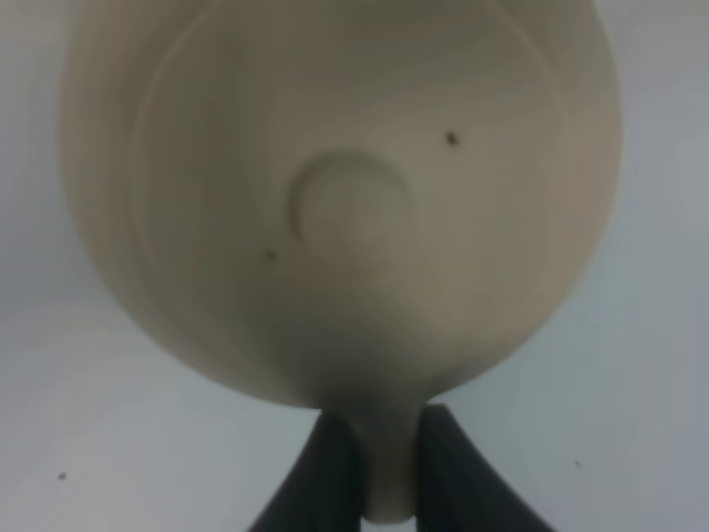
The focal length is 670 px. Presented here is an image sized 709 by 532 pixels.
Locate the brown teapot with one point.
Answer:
(345, 200)

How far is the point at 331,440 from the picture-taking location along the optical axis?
0.335 feet

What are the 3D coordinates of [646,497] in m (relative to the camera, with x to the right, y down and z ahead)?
(0.170, 0.135, 0.400)

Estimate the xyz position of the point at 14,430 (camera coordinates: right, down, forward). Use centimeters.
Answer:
(-10.8, 5.2, 21.5)

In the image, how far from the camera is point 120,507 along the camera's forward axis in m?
0.279

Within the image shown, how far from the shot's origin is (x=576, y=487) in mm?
378

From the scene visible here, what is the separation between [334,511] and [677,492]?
1.283 ft

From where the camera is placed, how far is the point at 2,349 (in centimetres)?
19.5

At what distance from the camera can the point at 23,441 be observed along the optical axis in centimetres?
22.1

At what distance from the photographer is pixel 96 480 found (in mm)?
259

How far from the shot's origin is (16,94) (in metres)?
0.157

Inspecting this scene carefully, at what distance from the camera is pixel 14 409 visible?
21.0 centimetres
